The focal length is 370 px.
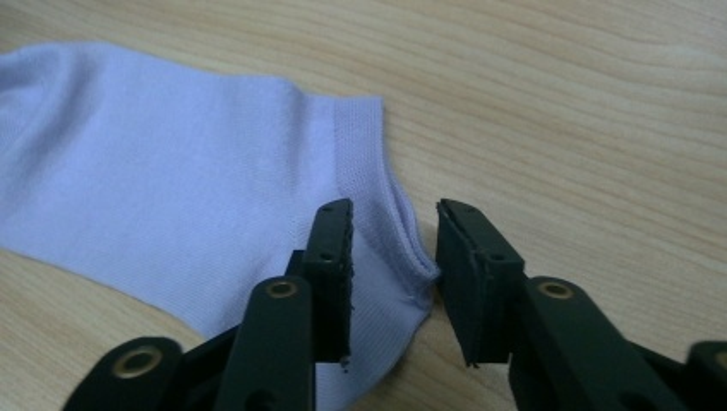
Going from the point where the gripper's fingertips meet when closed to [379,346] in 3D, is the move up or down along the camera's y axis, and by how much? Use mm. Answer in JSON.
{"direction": "down", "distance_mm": 27}

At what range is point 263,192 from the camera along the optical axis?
0.116m

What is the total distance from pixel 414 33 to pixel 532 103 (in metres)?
0.052

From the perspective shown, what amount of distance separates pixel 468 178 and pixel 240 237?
0.073m

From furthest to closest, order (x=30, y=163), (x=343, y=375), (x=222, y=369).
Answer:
1. (x=30, y=163)
2. (x=343, y=375)
3. (x=222, y=369)

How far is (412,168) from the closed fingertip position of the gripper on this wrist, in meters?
0.023

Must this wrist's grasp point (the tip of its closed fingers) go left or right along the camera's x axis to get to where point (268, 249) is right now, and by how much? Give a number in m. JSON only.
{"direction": "left", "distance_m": 0.034}

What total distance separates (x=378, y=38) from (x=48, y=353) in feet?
0.494

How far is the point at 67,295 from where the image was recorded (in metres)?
0.115

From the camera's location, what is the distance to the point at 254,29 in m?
0.148

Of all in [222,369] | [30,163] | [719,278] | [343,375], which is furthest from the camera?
[30,163]

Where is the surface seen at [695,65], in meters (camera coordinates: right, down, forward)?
(0.118, -0.049, 0.131)

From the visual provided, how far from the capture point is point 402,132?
12.8cm

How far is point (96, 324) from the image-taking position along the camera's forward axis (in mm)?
112

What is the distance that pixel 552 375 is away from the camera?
0.053 metres

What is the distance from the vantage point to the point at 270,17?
15.0cm

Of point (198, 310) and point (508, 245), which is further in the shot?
point (198, 310)

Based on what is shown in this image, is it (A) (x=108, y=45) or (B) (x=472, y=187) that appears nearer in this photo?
(B) (x=472, y=187)

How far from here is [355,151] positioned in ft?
0.400

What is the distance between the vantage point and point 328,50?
0.467 ft

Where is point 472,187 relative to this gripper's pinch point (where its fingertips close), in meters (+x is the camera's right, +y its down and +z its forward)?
(0.026, -0.012, 0.008)

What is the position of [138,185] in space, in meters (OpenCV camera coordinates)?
(-0.076, -0.007, 0.126)

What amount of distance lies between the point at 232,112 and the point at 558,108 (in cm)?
11.4

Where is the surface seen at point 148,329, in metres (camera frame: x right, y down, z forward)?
(-0.064, 0.037, 0.110)

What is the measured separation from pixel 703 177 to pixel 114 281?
18.8cm

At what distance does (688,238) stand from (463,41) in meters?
0.097

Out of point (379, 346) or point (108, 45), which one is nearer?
point (379, 346)
